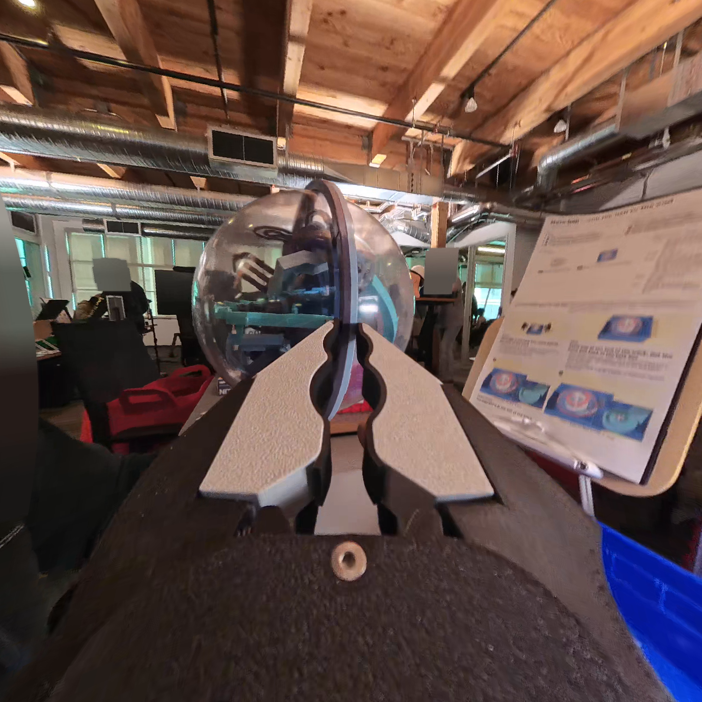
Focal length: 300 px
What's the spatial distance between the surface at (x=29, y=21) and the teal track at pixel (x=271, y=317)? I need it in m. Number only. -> 4.47
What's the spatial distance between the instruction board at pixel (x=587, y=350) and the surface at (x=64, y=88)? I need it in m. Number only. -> 5.18
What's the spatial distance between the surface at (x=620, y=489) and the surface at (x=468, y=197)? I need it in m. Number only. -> 4.77
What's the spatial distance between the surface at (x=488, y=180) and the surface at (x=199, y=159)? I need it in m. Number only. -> 4.03
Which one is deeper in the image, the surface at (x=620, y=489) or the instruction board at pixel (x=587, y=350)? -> instruction board at pixel (x=587, y=350)
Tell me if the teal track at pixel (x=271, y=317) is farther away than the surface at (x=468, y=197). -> No.
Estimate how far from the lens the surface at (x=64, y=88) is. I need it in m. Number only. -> 3.17
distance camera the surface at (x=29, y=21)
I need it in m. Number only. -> 2.49
